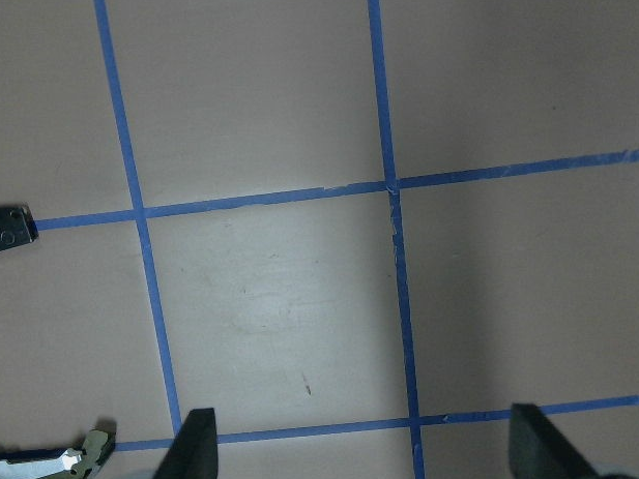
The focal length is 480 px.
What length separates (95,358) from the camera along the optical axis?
0.48 meters

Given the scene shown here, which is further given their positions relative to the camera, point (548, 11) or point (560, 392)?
point (560, 392)

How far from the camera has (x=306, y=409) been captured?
48.5 centimetres

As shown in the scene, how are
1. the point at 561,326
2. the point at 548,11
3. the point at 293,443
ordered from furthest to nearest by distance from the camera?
the point at 293,443
the point at 561,326
the point at 548,11

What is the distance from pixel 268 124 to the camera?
0.44 metres

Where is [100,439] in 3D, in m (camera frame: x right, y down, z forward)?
(-0.222, 0.203, 0.487)

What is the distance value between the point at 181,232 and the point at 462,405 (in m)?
0.33

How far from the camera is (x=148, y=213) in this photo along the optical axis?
0.46 m

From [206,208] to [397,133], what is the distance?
190 millimetres

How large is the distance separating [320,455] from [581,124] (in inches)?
16.00

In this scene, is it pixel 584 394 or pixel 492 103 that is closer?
pixel 492 103

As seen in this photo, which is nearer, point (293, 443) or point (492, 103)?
point (492, 103)

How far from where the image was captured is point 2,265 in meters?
0.47

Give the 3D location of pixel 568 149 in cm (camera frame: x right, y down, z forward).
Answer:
(22.4, -8.1, 42.9)

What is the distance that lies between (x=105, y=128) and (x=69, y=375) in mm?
252

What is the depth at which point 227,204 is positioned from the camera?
45.2 centimetres

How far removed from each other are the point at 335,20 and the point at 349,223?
18.1cm

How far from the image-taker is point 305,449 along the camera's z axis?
1.616 ft

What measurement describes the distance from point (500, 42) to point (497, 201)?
0.14 m

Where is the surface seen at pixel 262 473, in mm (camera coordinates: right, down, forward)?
(-59, 245, 500)

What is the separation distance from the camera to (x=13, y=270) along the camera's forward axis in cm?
47.3

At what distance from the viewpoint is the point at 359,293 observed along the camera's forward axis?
461 mm

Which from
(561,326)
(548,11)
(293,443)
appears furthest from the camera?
(293,443)
